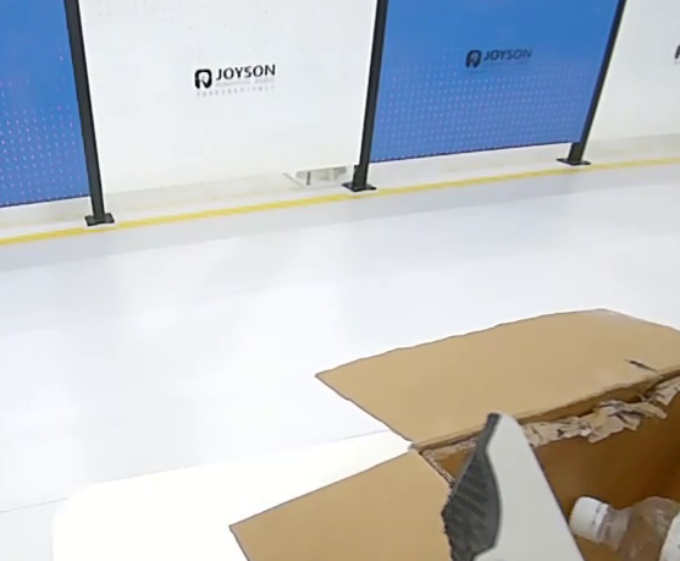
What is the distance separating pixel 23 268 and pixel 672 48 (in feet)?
12.715

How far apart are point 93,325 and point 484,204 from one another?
86.22 inches

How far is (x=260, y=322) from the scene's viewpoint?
207.9 centimetres

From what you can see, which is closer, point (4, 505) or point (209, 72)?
point (4, 505)

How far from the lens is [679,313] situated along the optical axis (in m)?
2.479

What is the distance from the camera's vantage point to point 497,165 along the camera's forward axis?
158.48 inches

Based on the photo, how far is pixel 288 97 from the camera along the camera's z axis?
117.34 inches

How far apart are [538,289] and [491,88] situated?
56.55 inches

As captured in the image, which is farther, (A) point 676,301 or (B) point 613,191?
(B) point 613,191

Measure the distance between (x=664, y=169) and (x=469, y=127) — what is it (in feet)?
4.806

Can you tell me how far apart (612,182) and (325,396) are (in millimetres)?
2811

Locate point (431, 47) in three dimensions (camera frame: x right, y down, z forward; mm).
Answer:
(419, -1122, 3267)

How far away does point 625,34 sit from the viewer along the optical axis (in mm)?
3888

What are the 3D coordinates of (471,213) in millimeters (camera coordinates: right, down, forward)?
(636, -320, 3275)

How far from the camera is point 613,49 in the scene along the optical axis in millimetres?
3887

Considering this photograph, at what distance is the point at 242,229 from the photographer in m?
2.844

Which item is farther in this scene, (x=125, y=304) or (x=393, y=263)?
(x=393, y=263)

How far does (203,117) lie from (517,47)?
5.623ft

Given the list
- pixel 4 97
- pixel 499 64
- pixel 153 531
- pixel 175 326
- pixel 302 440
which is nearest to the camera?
pixel 153 531

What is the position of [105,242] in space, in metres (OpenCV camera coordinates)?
(-1.053, -0.196, 2.595)

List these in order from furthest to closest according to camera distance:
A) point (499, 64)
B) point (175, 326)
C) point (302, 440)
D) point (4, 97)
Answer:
point (499, 64) → point (4, 97) → point (175, 326) → point (302, 440)

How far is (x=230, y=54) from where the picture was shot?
2771 mm

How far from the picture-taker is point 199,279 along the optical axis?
2336 millimetres
